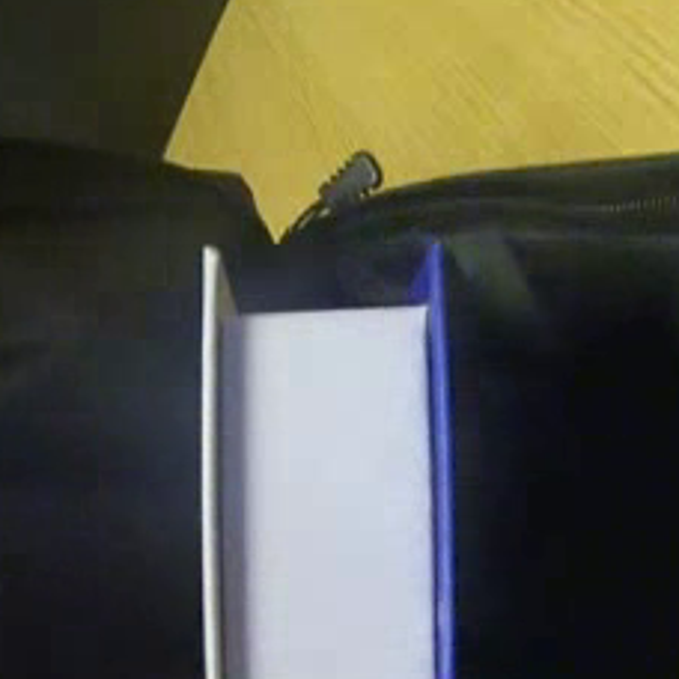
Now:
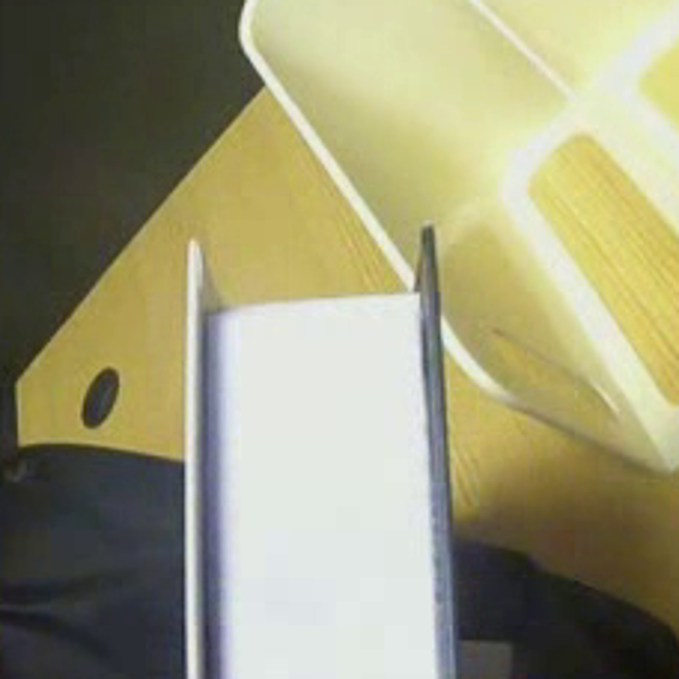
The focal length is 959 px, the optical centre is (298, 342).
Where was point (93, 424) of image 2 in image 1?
hidden
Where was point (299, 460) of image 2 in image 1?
moved
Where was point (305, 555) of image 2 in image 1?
moved
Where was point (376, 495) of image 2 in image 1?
moved
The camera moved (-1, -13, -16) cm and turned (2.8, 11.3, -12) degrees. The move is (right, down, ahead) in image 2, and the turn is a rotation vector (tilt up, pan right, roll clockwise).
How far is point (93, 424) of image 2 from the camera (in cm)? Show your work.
Same point in image 1: hidden, so can't triangulate
Depth by eye ≈ 75.9 cm
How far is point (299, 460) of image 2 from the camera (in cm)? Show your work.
Same point in image 1: it moved, so can't triangulate
Depth by eye ≈ 12.7 cm
